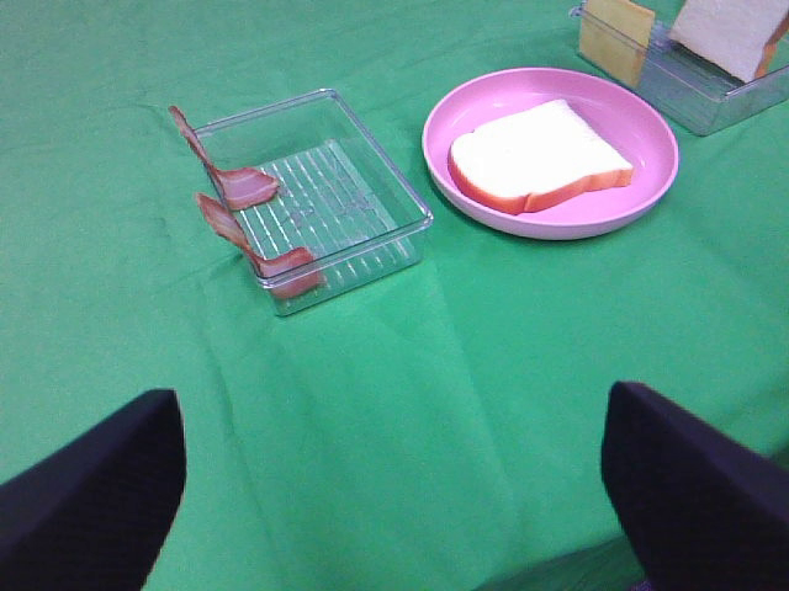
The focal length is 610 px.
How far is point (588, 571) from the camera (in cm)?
34.8
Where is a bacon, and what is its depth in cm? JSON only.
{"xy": [217, 216], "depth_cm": 39.3}
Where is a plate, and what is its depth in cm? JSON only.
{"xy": [629, 123], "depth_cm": 54.8}
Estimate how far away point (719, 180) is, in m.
0.522
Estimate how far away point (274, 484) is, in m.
0.362
